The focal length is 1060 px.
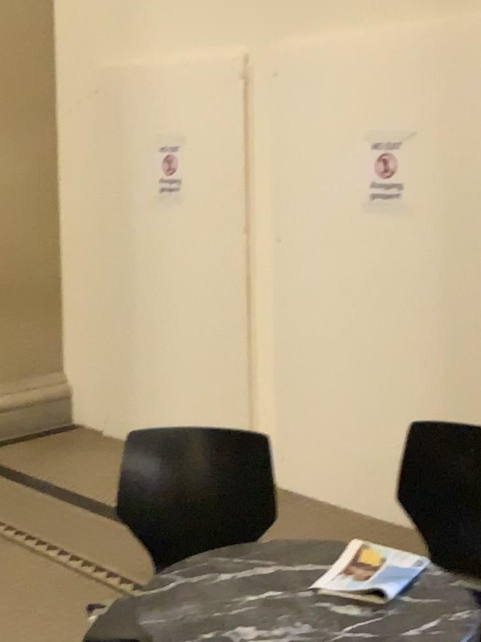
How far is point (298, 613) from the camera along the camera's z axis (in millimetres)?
2022

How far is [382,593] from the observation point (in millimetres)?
2108

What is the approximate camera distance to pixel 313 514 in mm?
4704

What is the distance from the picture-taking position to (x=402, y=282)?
4.49 meters

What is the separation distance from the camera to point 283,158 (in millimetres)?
4877

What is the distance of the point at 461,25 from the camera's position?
413 cm

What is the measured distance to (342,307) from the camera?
473cm

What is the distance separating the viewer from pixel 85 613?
3564 millimetres

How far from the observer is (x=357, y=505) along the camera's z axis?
4762 mm
